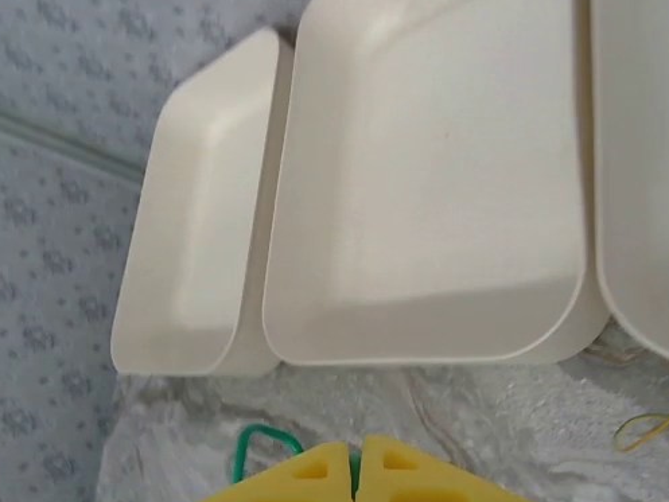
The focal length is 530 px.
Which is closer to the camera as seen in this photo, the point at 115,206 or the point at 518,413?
the point at 518,413

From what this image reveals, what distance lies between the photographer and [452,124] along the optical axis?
433 mm

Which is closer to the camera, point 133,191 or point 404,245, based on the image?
point 404,245

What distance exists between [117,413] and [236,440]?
0.936 ft

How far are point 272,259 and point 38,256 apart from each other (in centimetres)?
51.6

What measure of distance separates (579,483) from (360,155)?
32.8cm

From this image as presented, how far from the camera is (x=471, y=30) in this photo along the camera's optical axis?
448 mm

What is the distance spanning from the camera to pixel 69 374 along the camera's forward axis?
77.6cm

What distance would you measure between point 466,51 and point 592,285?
0.27 m

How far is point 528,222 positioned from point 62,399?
705 millimetres

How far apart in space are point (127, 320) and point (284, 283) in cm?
28.2

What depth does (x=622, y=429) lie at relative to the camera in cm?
28.5

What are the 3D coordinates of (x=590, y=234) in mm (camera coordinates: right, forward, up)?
(125, 253, 8)

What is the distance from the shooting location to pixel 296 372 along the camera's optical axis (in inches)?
19.22

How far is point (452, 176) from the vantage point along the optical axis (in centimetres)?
41.7

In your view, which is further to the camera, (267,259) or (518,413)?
(267,259)

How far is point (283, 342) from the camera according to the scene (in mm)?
407

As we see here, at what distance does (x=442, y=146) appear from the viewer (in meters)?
0.43

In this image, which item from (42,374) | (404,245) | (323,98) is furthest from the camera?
(42,374)

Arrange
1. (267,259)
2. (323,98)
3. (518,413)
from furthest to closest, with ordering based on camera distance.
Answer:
(323,98), (267,259), (518,413)

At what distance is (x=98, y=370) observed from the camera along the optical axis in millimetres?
806

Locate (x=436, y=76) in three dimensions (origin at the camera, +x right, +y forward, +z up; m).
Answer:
(0.089, 0.461, 0.153)

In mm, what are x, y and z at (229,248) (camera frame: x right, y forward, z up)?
(-124, 624, 3)
